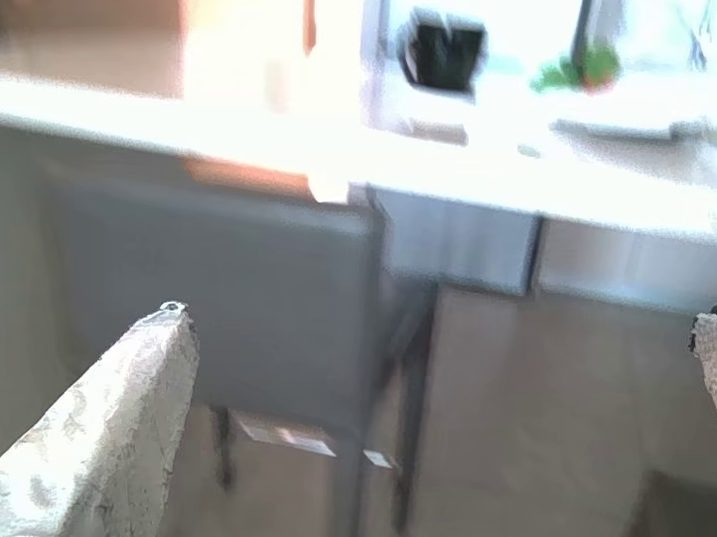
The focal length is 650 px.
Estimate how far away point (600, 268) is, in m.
2.354
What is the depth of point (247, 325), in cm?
63.8
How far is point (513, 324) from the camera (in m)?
2.145
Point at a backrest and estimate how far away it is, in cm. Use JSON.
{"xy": [259, 256], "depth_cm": 59.8}
